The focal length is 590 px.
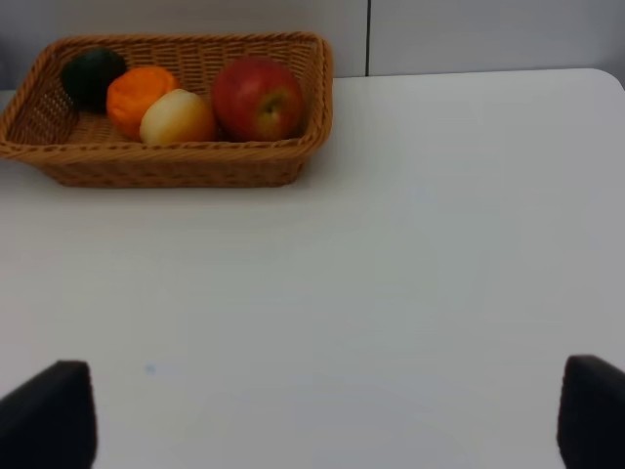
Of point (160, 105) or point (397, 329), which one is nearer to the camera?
point (397, 329)

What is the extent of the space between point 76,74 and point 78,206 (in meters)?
0.142

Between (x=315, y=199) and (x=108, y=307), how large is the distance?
0.671 ft

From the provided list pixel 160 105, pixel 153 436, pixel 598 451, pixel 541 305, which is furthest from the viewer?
pixel 160 105

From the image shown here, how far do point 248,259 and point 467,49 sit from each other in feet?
1.188

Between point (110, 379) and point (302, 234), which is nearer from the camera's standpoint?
point (110, 379)

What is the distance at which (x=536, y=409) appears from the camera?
0.400 metres

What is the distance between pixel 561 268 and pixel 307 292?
0.208 m

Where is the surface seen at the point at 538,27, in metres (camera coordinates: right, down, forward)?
(0.248, -0.230, 0.648)

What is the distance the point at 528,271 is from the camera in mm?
482

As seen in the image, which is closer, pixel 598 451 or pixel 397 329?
pixel 598 451

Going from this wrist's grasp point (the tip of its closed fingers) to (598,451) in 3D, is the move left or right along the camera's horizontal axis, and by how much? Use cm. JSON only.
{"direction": "right", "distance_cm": 4.6}

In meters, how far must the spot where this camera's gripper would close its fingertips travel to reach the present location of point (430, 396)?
0.309

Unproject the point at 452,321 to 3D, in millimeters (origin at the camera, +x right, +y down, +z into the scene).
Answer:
(108, 63, 450)

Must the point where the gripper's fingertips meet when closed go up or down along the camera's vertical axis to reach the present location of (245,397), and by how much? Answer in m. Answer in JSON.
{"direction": "down", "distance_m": 0.080}

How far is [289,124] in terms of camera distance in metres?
0.554

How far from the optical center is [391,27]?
64.2 cm

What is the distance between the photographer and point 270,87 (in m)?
0.529

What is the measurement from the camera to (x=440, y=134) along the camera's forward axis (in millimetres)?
610

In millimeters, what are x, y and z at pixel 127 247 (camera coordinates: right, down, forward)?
(-161, 8, 516)

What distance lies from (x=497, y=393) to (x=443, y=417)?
4.3cm

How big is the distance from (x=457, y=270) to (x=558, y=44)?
33.8 cm

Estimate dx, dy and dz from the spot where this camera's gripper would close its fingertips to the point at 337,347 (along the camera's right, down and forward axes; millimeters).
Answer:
(15, 50, 319)

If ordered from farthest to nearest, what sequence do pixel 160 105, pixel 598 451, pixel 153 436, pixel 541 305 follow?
1. pixel 160 105
2. pixel 541 305
3. pixel 153 436
4. pixel 598 451

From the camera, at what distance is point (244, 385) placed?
420 millimetres

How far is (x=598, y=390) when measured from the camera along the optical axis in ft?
0.341

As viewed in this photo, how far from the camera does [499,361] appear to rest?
16.76 inches
